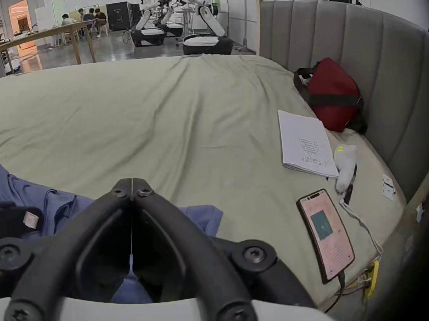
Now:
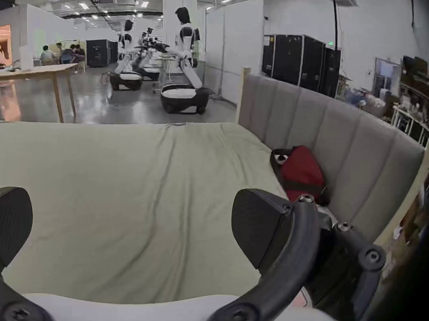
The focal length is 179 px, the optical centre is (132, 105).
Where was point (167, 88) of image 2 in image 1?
[188, 37]
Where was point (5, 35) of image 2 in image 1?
[23, 11]
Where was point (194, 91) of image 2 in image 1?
[216, 38]
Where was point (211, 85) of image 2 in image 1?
[236, 37]
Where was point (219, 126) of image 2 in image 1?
[238, 57]
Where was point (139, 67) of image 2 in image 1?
[161, 23]
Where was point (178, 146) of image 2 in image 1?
[191, 70]
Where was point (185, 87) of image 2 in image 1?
[207, 35]
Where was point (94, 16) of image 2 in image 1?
out of view
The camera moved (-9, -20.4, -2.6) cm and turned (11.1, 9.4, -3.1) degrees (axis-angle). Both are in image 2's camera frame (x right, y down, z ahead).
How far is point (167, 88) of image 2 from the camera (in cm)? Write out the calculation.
In image 1: (188, 37)
Lens distortion: too large to triangulate
Depth by eye ~ 275.2 cm
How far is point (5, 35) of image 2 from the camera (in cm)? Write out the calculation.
In image 1: (23, 11)
Lens distortion: too large to triangulate
Depth by eye ~ 590.5 cm
